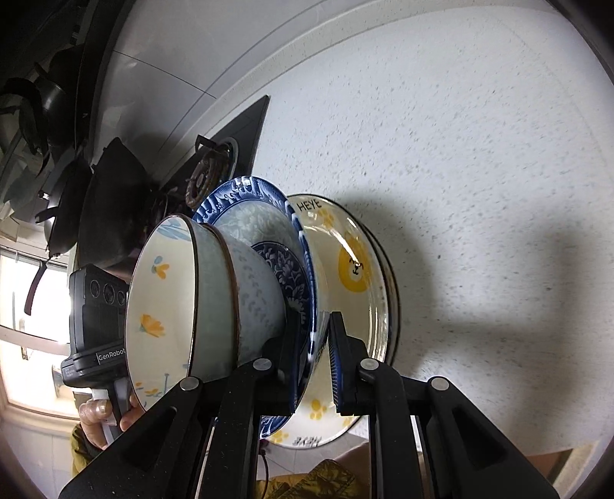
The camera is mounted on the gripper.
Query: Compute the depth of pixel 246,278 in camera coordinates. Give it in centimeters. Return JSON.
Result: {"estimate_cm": 9.9}
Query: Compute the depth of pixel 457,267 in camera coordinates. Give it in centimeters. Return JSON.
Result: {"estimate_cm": 15.3}
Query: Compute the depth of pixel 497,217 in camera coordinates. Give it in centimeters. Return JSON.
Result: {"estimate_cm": 13.6}
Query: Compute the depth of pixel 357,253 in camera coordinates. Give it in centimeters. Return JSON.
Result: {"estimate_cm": 19.1}
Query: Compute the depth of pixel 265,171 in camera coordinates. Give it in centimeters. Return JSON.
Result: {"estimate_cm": 34.0}
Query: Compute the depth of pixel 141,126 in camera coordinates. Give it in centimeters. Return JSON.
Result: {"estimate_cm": 56.2}
